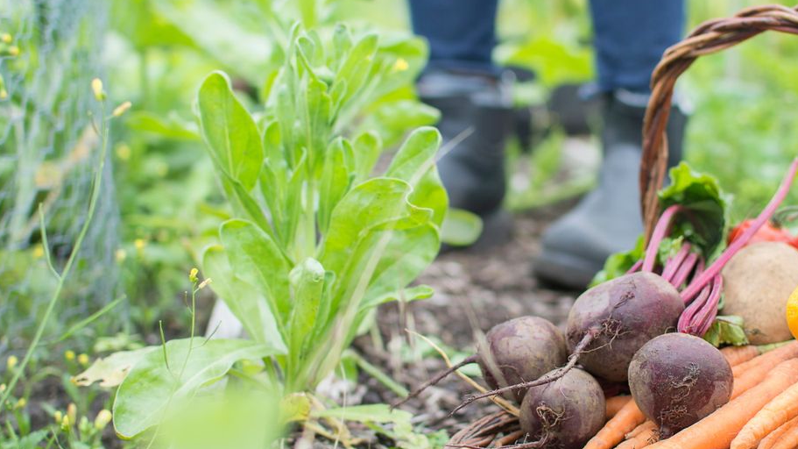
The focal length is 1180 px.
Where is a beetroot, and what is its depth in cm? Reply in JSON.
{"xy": [511, 358], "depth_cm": 78.8}
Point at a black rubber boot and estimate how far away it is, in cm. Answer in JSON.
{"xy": [606, 199], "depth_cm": 123.5}
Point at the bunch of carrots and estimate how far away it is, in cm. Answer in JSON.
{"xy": [750, 421], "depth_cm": 74.6}
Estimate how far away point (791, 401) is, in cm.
74.7
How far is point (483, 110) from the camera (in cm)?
137.5
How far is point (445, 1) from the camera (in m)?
1.333
